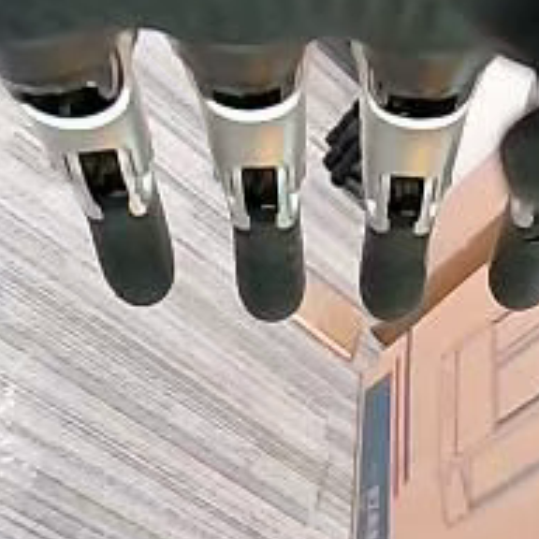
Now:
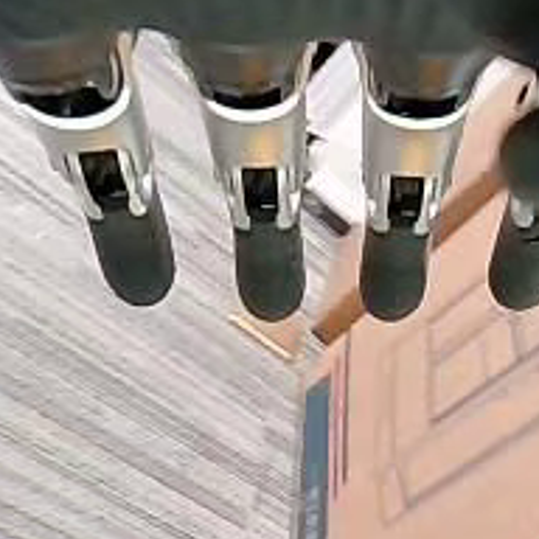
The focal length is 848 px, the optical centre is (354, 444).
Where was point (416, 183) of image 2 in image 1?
on the gripper
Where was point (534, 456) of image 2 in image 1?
out of view
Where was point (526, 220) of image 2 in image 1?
on the gripper
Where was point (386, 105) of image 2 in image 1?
on the gripper
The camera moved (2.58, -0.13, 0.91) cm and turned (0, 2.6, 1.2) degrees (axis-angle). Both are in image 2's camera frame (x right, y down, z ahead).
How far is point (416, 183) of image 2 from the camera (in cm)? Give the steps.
Match in image 1: it moves with the camera, so can't triangulate
Depth ≈ 14.9 cm
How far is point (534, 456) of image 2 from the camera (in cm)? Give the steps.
Match in image 1: out of view, so can't triangulate
Depth ≈ 74.6 cm
